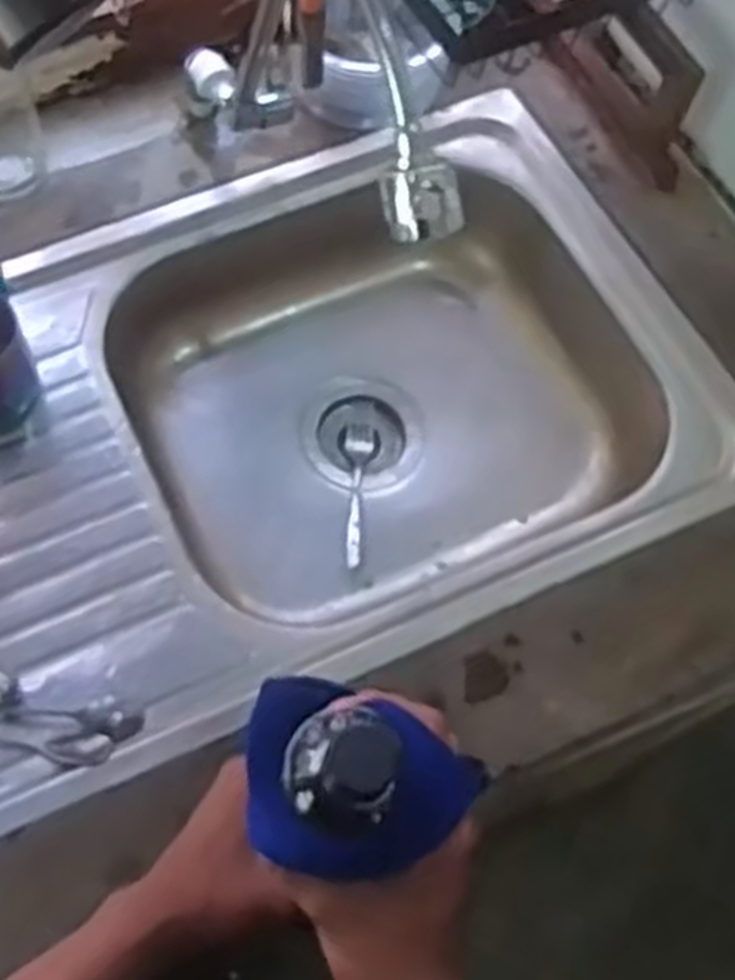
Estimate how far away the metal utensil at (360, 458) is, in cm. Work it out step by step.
Edges: (369, 423), (347, 570)
Physical size ≈ 13.0 cm
Apparent size = sqrt((369 - 347)^2 + (570 - 423)^2) = 149 px
Focal length ≈ 1120 px
Depth = focal length * physical size / apparent size = 1120 * 13.0 / 149 = 97.7 cm
